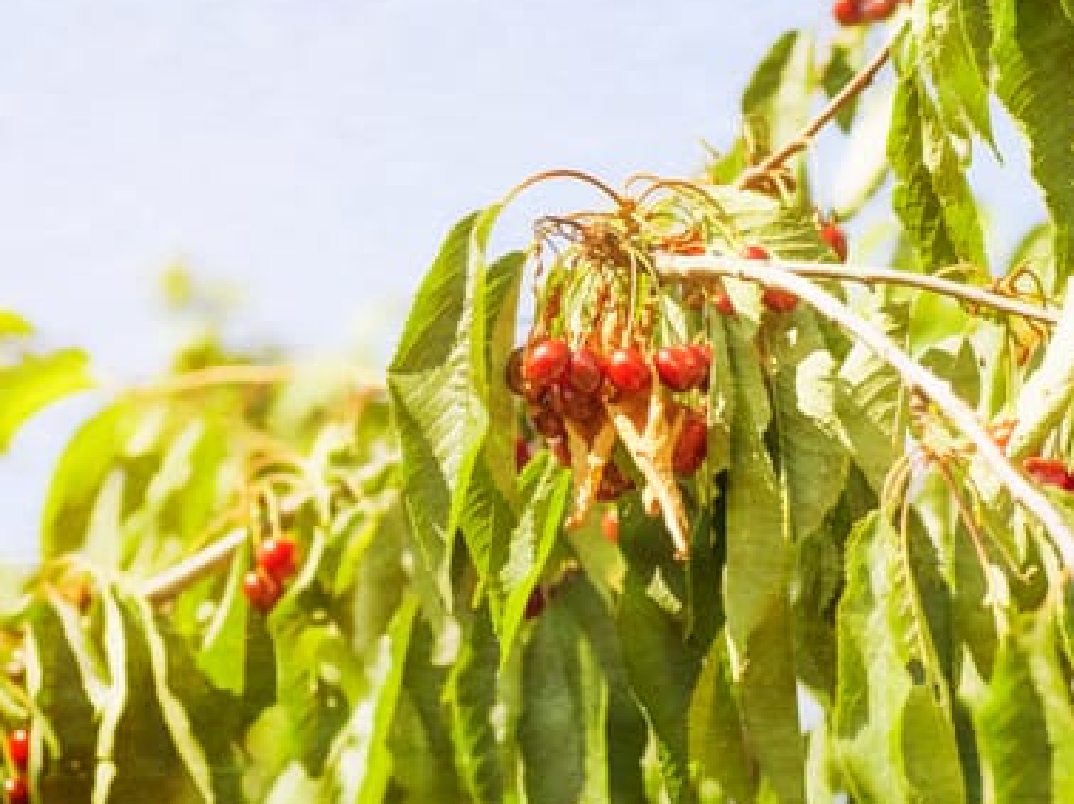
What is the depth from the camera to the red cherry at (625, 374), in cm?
200.8
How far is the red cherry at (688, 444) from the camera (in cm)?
204.1
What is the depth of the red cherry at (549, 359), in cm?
201.4
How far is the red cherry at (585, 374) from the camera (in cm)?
200.4
